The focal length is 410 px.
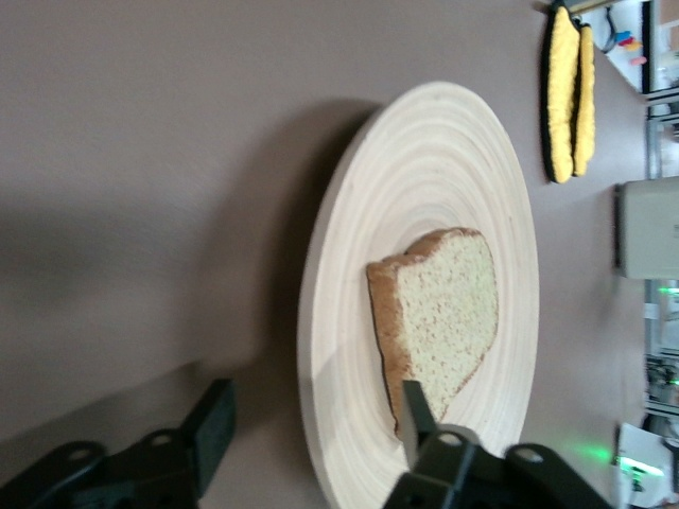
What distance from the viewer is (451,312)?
0.280 metres

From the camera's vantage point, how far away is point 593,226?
2.680ft

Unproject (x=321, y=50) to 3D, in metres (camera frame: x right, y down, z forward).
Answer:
(-0.012, -0.119, 0.233)

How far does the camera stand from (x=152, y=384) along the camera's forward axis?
161 millimetres

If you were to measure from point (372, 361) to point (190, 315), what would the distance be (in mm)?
110

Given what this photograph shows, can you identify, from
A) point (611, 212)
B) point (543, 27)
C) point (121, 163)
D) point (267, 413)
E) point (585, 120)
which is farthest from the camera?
point (611, 212)

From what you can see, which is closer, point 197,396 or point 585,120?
point 197,396

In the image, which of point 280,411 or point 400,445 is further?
point 400,445

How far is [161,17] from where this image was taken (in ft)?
0.537

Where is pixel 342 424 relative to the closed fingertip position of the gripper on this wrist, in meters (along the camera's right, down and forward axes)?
(0.010, 0.020, 0.039)

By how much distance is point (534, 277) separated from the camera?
1.287 feet

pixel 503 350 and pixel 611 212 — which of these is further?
pixel 611 212

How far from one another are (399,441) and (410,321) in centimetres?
7.8

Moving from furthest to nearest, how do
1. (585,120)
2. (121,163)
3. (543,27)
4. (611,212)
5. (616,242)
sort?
(616,242), (611,212), (585,120), (543,27), (121,163)

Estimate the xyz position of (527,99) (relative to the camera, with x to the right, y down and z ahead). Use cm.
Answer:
(23.1, -20.0, 51.0)

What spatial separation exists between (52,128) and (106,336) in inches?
2.91

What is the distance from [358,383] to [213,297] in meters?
0.093

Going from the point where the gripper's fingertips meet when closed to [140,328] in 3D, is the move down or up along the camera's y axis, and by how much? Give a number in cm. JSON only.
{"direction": "up", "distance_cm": 3.6}

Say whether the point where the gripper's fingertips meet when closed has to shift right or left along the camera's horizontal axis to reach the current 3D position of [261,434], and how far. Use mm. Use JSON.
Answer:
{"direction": "left", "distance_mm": 30}

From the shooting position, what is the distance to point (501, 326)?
364mm

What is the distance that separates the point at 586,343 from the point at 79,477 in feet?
2.808

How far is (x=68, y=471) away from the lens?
0.320 feet

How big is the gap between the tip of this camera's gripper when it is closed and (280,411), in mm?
54

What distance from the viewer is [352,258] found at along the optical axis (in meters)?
0.214

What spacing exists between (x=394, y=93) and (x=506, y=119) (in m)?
0.223

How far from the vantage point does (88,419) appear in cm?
14.4

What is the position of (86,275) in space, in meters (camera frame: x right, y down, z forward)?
(-0.090, 0.006, 0.144)
